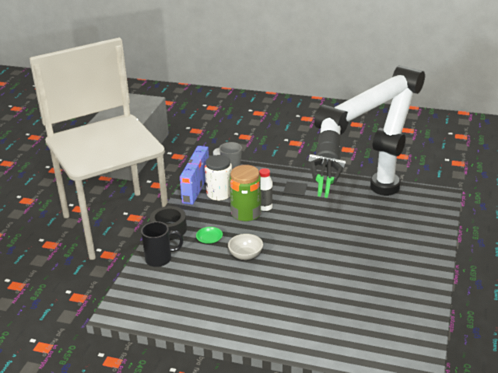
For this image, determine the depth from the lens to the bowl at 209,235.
2.12 m

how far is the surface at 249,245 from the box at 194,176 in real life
0.30 m

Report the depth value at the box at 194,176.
2.23 m

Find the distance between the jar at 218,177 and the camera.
2.22 m

